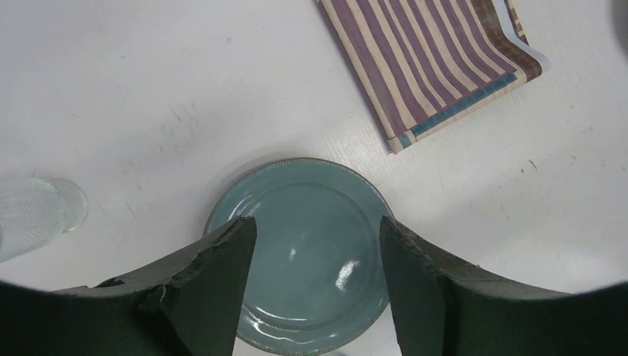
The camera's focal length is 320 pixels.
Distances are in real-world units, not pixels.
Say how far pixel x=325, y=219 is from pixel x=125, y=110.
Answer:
about 245 mm
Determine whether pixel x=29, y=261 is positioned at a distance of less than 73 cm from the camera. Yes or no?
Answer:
yes
